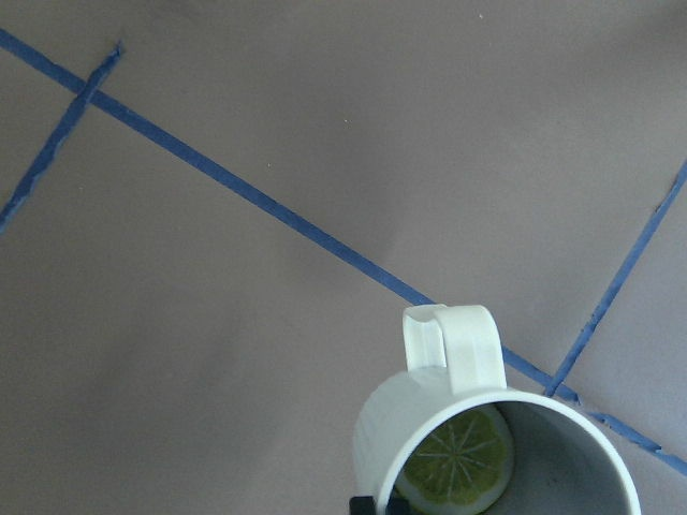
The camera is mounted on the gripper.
### Is the lemon located at (456, 465) more remote from the camera than the spot at pixel (599, 115)?
no

### Looking at this photo, what's the depth of the spot at pixel (157, 407)?
Somewhere near 0.343 m.

### Estimate the distance from the camera to the spot at pixel (67, 108).
The camera is 0.314 m from the spot at pixel (67, 108).

### For this image, is the spot at pixel (163, 142) less than 0.7 m away from the camera?
yes

### What's the camera's distance to the spot at pixel (169, 385)?
The camera is 0.343 m from the spot at pixel (169, 385).

### For this image, determine the depth of the spot at pixel (284, 191).
Looks like 0.343 m.

### What's the camera's distance to the spot at pixel (232, 207)?
The spot at pixel (232, 207) sits about 0.338 m away.

